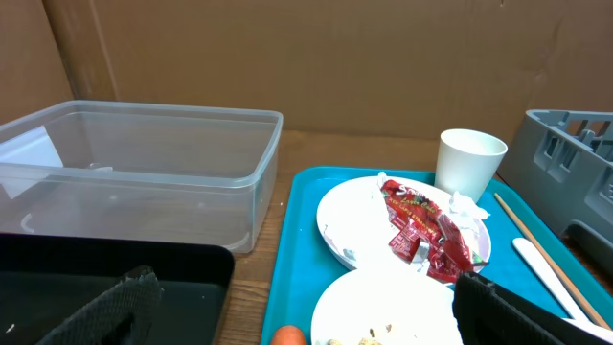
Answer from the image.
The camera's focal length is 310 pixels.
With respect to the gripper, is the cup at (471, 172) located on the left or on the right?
right
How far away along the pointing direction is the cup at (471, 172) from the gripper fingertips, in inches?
10.3
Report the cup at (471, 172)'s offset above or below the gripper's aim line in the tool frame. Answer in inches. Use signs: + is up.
-3.5
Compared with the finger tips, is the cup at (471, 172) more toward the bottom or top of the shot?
top
